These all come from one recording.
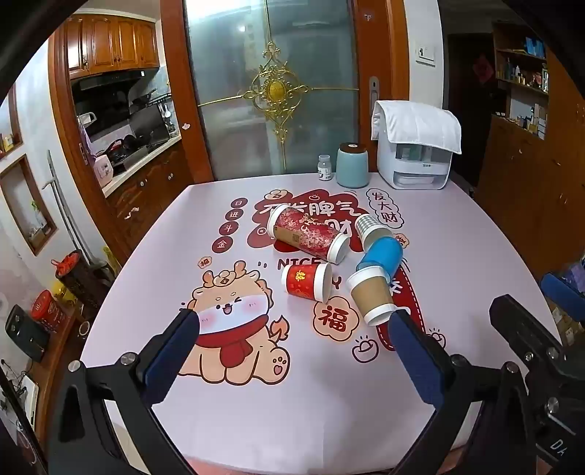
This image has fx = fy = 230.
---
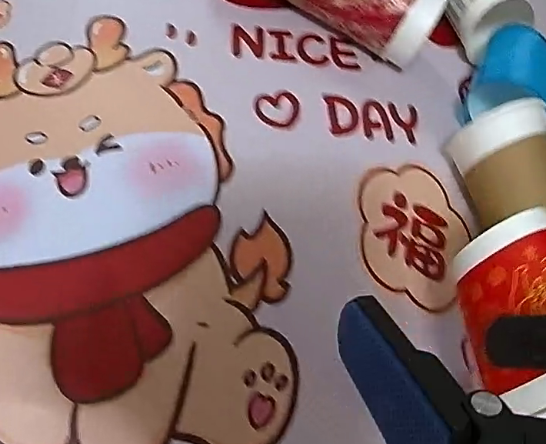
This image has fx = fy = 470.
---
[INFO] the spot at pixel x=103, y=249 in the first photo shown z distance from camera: 44 inches
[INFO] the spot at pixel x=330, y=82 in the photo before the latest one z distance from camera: 25 inches
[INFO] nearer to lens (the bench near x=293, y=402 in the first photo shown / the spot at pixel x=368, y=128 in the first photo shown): the bench near x=293, y=402 in the first photo shown
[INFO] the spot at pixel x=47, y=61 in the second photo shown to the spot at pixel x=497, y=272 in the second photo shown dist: 11 inches
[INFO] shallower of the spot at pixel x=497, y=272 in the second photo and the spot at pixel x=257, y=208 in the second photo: the spot at pixel x=497, y=272 in the second photo
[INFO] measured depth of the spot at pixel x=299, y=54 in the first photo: 23 inches
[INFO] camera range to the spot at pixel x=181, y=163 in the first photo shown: 79 inches
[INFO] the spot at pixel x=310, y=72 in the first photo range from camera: 24 inches
